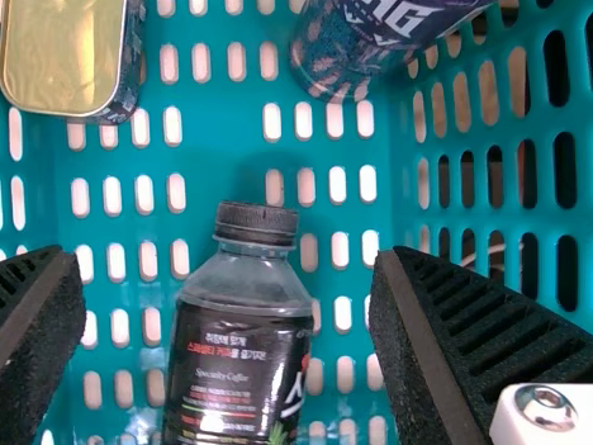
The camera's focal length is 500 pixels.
Query: How far away from the viewer does the coffee bottle at pixel (231, 396) sit?
(a) 26.1in
(b) 12.2in
(c) 8.4in
(d) 17.9in
Result: (c) 8.4in
Query: How far apart are the tin at pixel (65, 39) and the coffee bottle at pixel (231, 396) in real space, point to point?
(a) 14.8in
(b) 10.1in
(c) 21.7in
(d) 6.9in
Result: (d) 6.9in
Query: Which one is more in the foreground, the tin at pixel (65, 39) or the point at (591, 37)?
(a) the tin at pixel (65, 39)
(b) the point at (591, 37)
Result: (b) the point at (591, 37)
Query: distance from camera to the point at (285, 133)?
(a) 5.2in
(b) 11.0in
(c) 23.0in
Result: (b) 11.0in
Query: Which is closest to the camera between the point at (368, 255) and the point at (265, 214)?
(a) the point at (368, 255)
(b) the point at (265, 214)
Result: (b) the point at (265, 214)
